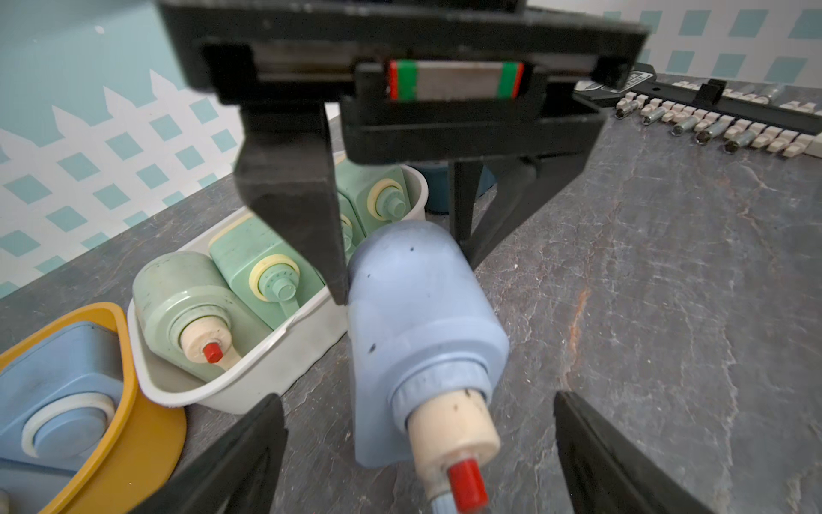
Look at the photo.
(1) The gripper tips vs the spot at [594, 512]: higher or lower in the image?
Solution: In the image, the gripper tips appear higher than the spot at [594, 512].
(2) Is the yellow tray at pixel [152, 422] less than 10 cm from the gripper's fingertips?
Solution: no
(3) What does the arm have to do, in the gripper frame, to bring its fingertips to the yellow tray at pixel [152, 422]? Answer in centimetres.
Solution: Measured from the fingertips in the tool frame, the yellow tray at pixel [152, 422] lies 16.7 cm left, 8.6 cm down and 5.4 cm forward.
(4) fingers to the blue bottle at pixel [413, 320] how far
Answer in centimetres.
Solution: The blue bottle at pixel [413, 320] is 3.2 cm away.
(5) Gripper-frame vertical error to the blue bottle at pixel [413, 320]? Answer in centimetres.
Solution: The gripper's vertical error to the blue bottle at pixel [413, 320], expressed in its own frame, is 3.2 cm up.
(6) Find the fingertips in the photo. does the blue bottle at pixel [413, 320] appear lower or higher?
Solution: The blue bottle at pixel [413, 320] is higher in the photo.
